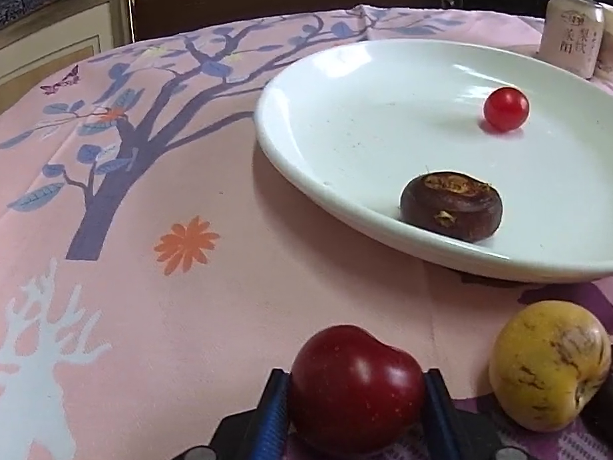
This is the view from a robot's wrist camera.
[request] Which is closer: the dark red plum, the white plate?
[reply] the dark red plum
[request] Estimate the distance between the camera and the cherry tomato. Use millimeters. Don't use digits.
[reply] two hundred twenty-six millimetres
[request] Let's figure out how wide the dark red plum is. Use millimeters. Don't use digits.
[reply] thirty-seven millimetres
